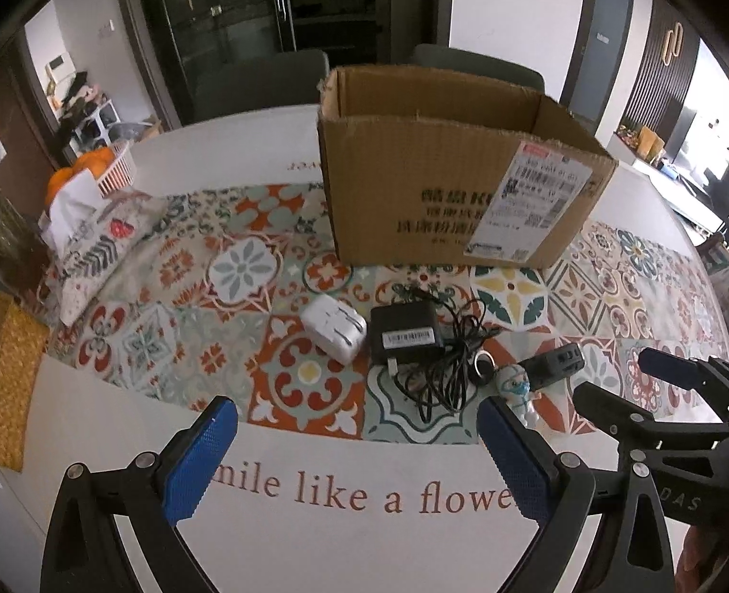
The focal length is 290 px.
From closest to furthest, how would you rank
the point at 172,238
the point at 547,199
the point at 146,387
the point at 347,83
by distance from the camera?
the point at 547,199 → the point at 146,387 → the point at 347,83 → the point at 172,238

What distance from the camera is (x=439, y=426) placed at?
0.677ft

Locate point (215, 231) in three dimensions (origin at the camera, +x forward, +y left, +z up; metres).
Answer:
(0.322, 0.181, 0.082)

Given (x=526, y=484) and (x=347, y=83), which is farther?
(x=347, y=83)

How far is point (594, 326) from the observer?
9.69 inches

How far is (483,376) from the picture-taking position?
219 mm

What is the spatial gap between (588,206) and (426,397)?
220 millimetres

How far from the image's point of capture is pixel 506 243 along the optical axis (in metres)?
0.246

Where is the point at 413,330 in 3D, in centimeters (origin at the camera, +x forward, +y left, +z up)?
(21.5, -3.6, -2.5)

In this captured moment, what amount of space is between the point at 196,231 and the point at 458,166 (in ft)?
1.025

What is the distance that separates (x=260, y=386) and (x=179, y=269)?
18.3cm

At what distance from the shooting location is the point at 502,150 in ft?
0.537

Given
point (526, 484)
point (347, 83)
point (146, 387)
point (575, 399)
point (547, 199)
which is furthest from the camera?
point (347, 83)

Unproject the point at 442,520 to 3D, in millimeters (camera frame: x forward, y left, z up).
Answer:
(166, -60, -165)

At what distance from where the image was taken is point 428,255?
26.6 centimetres

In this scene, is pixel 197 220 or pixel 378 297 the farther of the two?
pixel 197 220

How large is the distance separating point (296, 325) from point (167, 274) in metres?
0.186

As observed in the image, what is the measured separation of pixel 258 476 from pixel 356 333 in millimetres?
137

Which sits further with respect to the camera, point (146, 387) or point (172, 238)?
point (172, 238)

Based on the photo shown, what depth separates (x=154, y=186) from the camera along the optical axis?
1.317 ft

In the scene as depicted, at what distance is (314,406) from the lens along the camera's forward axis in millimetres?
217

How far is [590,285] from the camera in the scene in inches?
10.80

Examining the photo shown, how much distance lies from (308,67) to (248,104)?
0.167 meters
